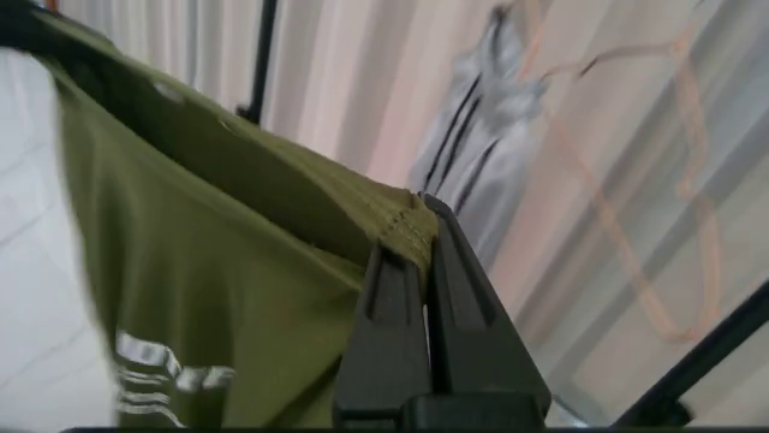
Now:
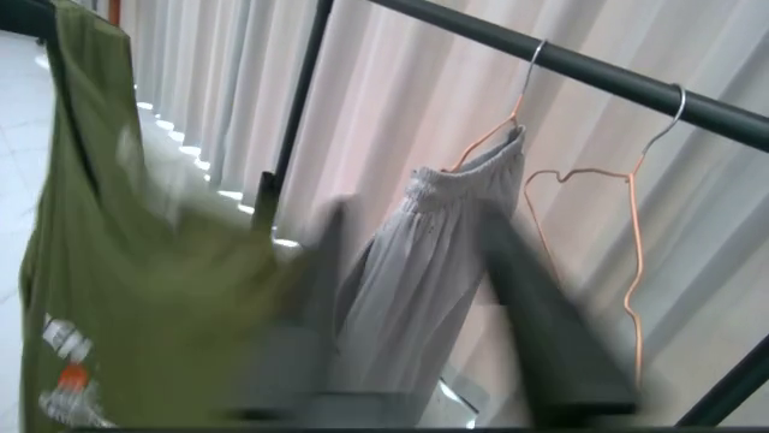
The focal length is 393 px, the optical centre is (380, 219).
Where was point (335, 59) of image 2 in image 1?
out of view
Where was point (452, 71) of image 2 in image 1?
out of view
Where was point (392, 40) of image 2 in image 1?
out of view
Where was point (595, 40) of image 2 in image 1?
out of view
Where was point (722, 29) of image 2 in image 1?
out of view
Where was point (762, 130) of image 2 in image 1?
out of view
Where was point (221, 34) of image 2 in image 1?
out of view
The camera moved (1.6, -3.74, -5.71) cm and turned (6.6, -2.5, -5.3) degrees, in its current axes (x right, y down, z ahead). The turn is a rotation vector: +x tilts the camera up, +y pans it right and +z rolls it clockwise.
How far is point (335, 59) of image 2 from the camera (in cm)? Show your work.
In image 1: out of view, so can't triangulate
Estimated depth ~ 161.2 cm
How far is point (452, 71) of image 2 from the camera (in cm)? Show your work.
In image 1: out of view, so can't triangulate
Estimated depth ~ 129.2 cm
